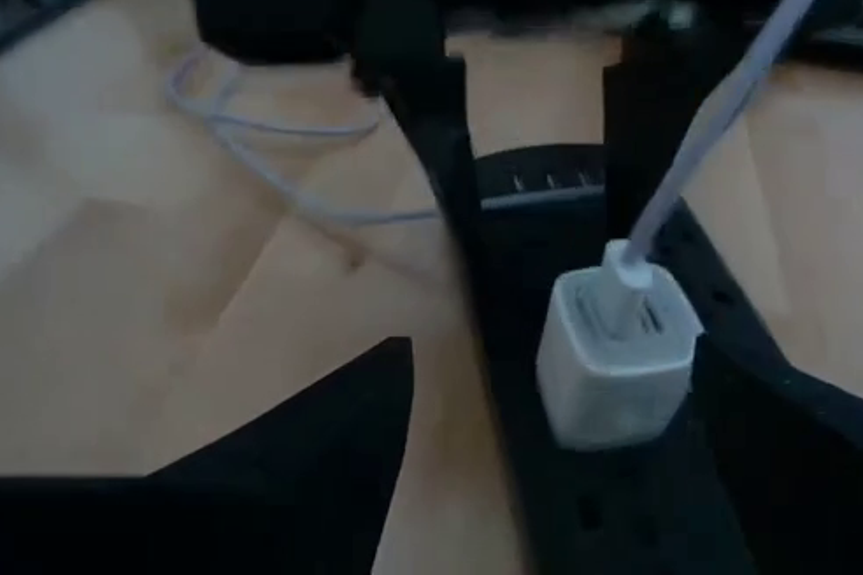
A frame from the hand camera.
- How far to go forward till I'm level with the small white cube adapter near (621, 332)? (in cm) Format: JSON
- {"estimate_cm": 3.4}
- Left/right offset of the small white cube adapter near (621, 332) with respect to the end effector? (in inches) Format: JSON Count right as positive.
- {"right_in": 0.8}
